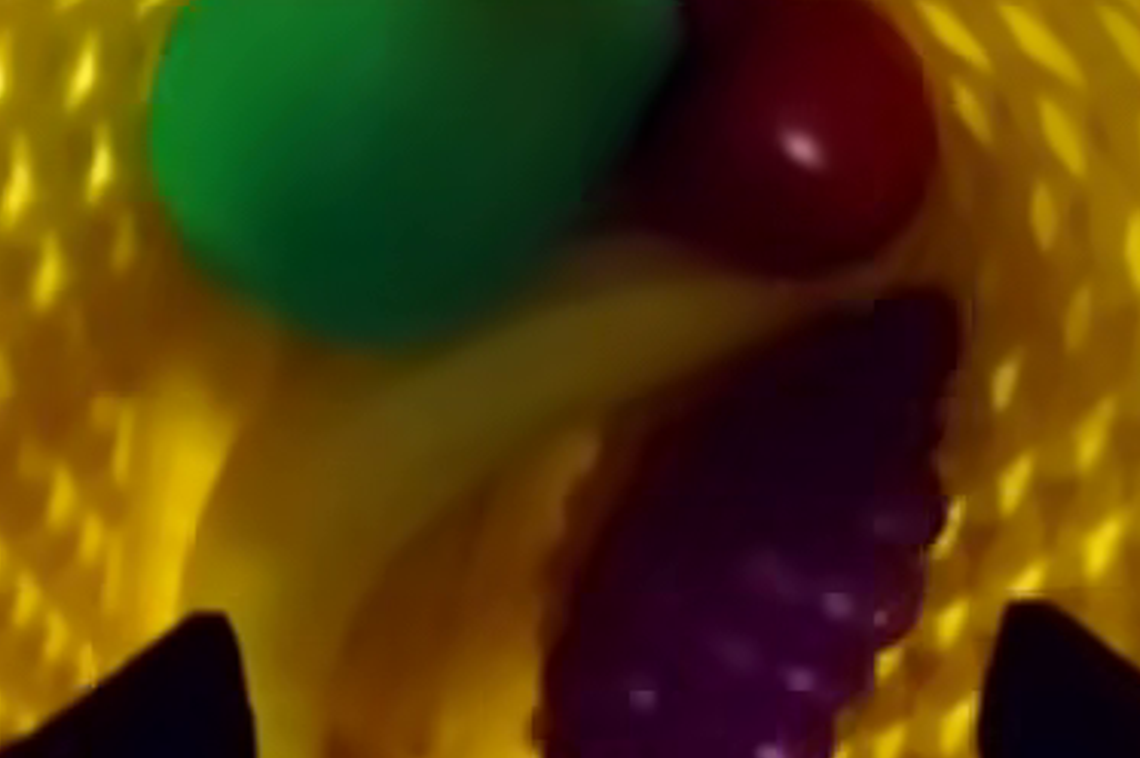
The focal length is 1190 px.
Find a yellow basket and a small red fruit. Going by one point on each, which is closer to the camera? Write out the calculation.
Yellow basket: at (35, 380), depth ≈ 14.7 cm
Small red fruit: at (783, 172), depth ≈ 17.0 cm
Depths: 14.7 < 17.0
Closer: yellow basket
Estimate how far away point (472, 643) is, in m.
0.214
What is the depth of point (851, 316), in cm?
19.3
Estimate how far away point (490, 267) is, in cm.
15.8
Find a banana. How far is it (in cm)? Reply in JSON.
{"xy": [334, 487], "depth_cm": 18.8}
